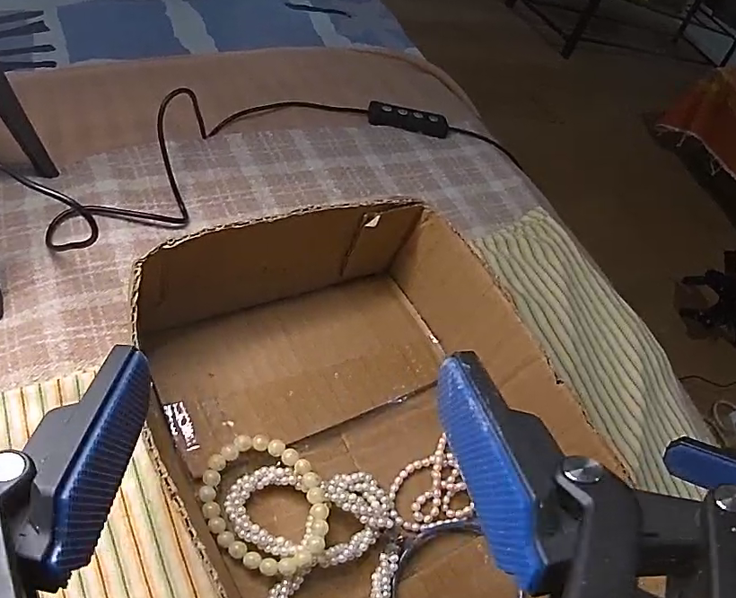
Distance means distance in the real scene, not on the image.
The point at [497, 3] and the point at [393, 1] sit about 493 mm from each other.
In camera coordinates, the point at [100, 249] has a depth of 286 mm.
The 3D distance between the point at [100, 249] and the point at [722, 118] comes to 1580 mm.
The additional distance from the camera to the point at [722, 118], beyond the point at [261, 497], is 1026 mm.
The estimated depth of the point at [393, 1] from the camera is 1430 mm.
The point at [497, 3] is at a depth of 1692 mm.
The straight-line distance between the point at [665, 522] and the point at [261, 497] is 194 mm.
